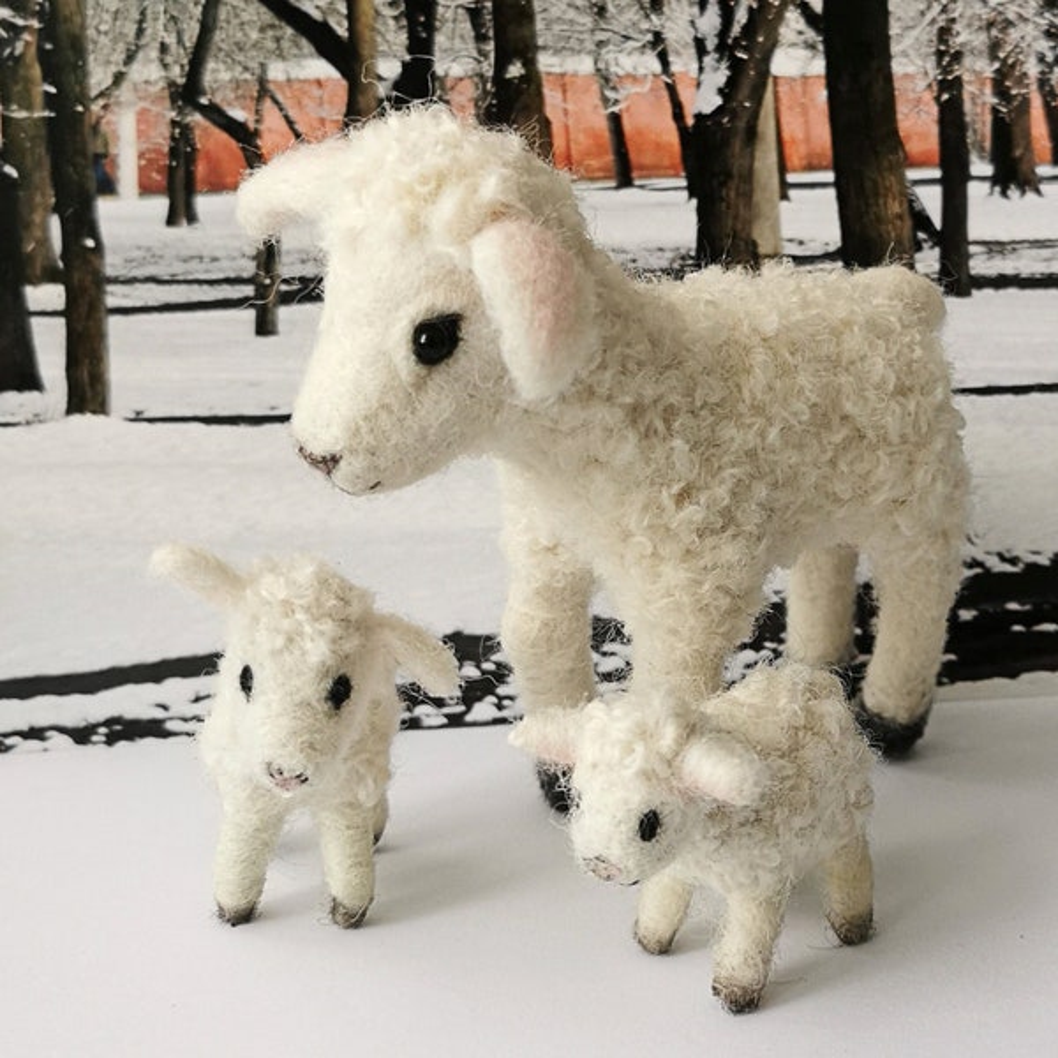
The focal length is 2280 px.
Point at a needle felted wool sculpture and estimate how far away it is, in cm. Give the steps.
Location: (630, 415)
Endpoints: (244, 187), (947, 605)
Size in the image = √((947 - 244)² + (605 - 187)²) = 818 px
Real size ≈ 13.5 cm
Distance from the camera = focal length × real size / size in the image = 2280 × 13.5 / 818 = 37.6 cm
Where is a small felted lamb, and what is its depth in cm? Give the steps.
Location: (304, 716)
Endpoints: (297, 558), (339, 924)
Size in the image = √((339 - 297)² + (924 - 558)²) = 368 px
Real size ≈ 6.0 cm
Distance from the camera = focal length × real size / size in the image = 2280 × 6.0 / 368 = 37.2 cm
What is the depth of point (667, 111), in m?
0.458
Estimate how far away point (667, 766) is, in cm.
33.9
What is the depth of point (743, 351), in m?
0.385
